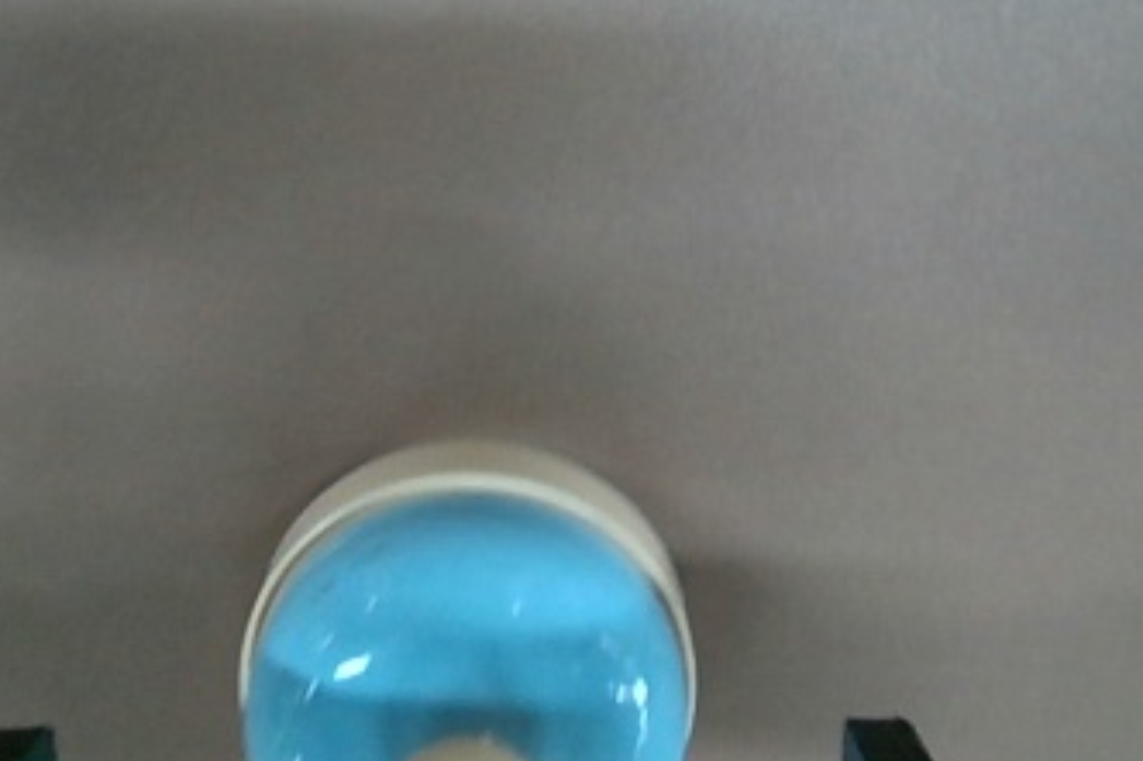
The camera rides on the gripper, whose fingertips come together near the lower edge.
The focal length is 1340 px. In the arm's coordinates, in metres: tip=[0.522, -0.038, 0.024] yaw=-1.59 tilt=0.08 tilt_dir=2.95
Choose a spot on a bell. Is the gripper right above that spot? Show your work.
Bell: at (466, 683)
Going straight down, the gripper lands at: (450, 748)
Error right in the image ≈ 0.003 m
Error up in the image ≈ 0.009 m
Image right, in the arm's axes = (cos(yaw), sin(yaw)) = (cos(-1.59), sin(-1.59)) = (-0.019, -1.000)
Image up, in the arm's axes = (-sin(yaw), cos(yaw)) = (1.000, -0.019)
Move = error right × image right + error up × image up = 0.003 × (-0.019, -1.000) + 0.009 × (1.000, -0.019) = (0.009, -0.003) m
Target = tip + move = (0.522, -0.038) + (0.009, -0.003) = (0.531, -0.041) m
Length of the move = √(0.009² + (-0.003)²) = 0.009 m
Lined up (within 0.02 m)? 0.009 < 0.02, so yes
